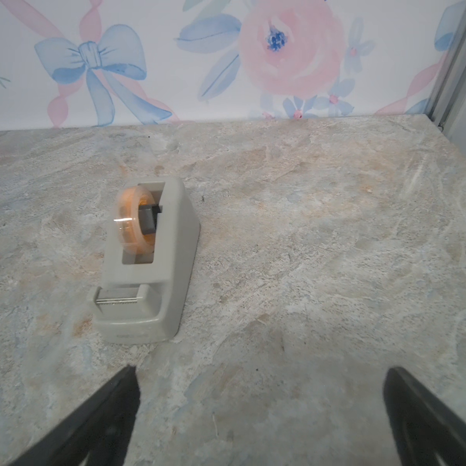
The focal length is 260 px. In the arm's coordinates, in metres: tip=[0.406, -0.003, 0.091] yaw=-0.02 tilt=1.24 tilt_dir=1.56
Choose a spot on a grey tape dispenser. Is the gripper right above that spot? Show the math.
Grey tape dispenser: pixel (147, 266)
Going straight down, the gripper lands at: (269, 432)
Offset right in the picture: about -0.088 m
Offset up in the picture: about 0.085 m
Picture right, in the arm's axes = (cos(yaw), sin(yaw)) = (cos(-0.02), sin(-0.02)) = (1.000, -0.020)
Picture up, in the arm's axes = (-sin(yaw), cos(yaw)) = (0.020, 1.000)
Move = offset right * picture right + offset up * picture up = -0.088 * (1.000, -0.020) + 0.085 * (0.020, 1.000) = (-0.086, 0.087) m
New position = tip + move = (0.406, -0.003) + (-0.086, 0.087) = (0.320, 0.084) m
Length of the move = sqrt((-0.086)^2 + 0.087^2) = 0.122 m
Lined up (within 0.02 m)? 0.122 >= 0.02, so no
